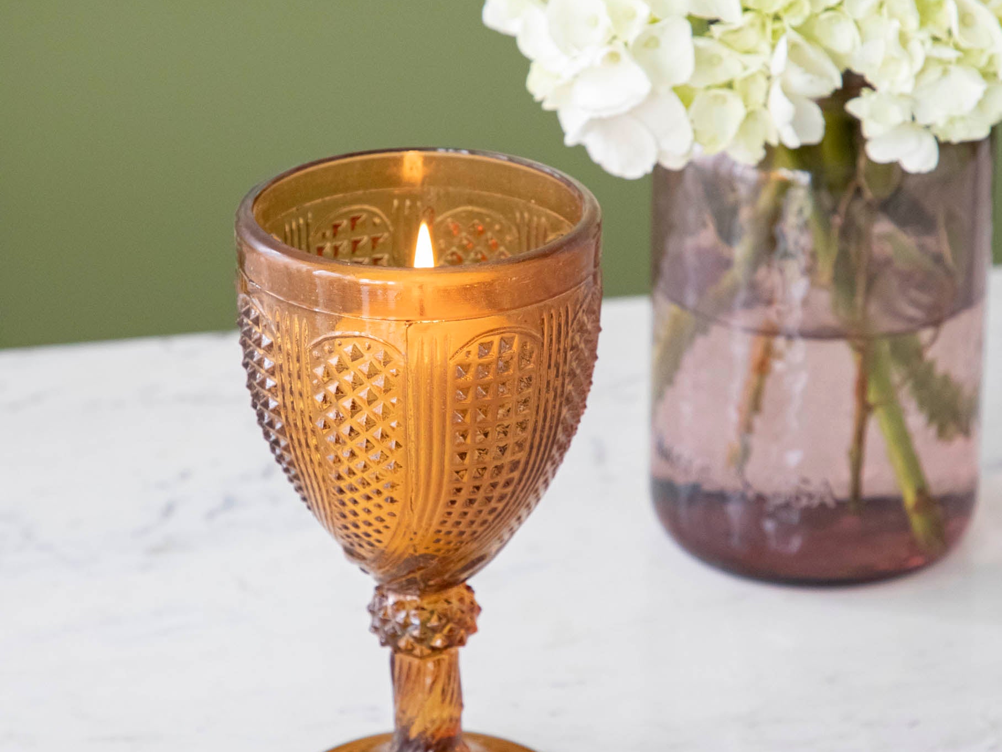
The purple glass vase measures ten centimetres across.
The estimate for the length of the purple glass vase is fourteen centimetres.
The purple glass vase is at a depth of seventy-one centimetres.
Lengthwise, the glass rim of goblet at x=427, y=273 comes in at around eight centimetres.
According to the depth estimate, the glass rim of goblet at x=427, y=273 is fifty-three centimetres from the camera.
